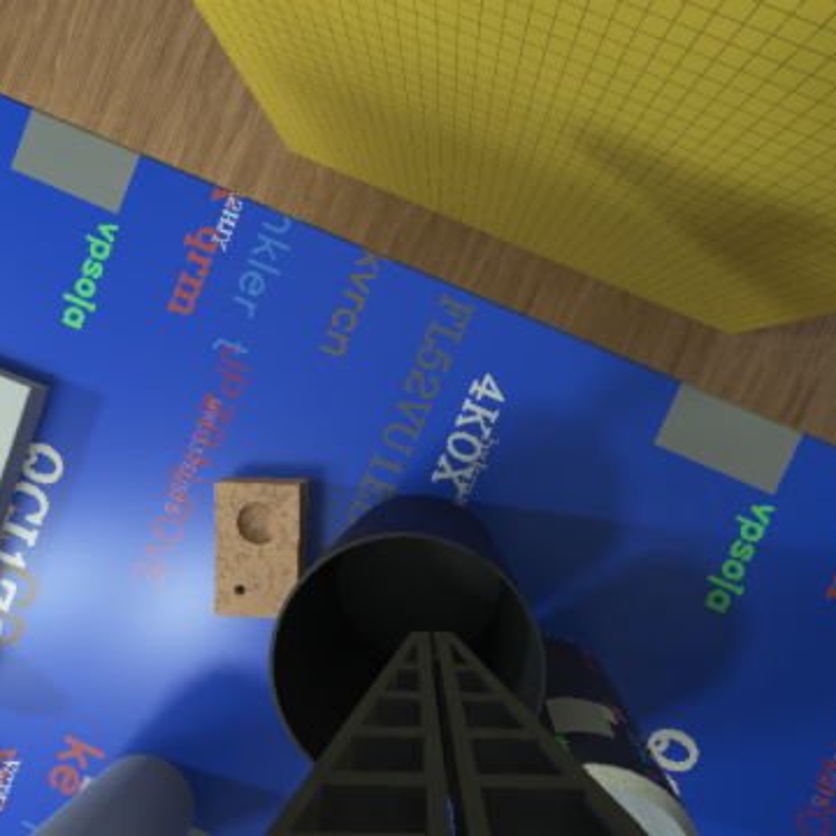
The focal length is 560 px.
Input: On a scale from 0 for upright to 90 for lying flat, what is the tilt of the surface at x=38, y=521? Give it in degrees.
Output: 90
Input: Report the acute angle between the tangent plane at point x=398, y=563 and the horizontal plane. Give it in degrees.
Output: 0
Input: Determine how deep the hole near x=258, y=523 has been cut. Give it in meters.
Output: 0.005
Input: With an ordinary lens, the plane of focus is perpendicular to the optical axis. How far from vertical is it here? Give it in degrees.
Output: 86
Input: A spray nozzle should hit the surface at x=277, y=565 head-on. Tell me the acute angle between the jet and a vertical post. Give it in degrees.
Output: 0
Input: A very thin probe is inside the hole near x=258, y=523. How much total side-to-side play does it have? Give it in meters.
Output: 0.022
